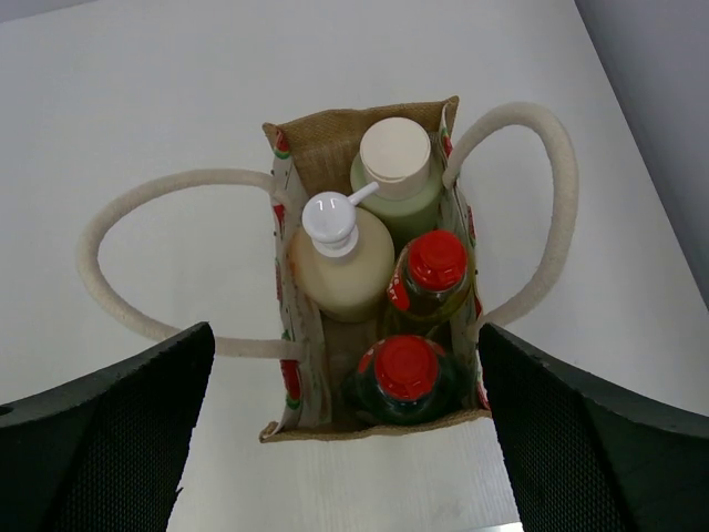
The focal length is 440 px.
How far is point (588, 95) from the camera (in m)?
0.463
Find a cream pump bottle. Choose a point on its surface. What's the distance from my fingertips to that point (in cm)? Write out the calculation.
Where the fingertips would meet: at (343, 328), depth ≈ 14.9 cm
Cream pump bottle: at (340, 248), depth ≈ 26.2 cm
Ahead = object depth − fingertip depth = 26.2 − 14.9 = 11.3 cm
Right of the fingertips ≈ -0.5 cm
Down from the fingertips ≈ -3.3 cm
Distance = √(ahead² + right² + down²) = √(11.3² + (-0.5)² + (-3.3)²) = 11.8 cm
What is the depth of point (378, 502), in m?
0.368
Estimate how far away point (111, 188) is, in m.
0.496
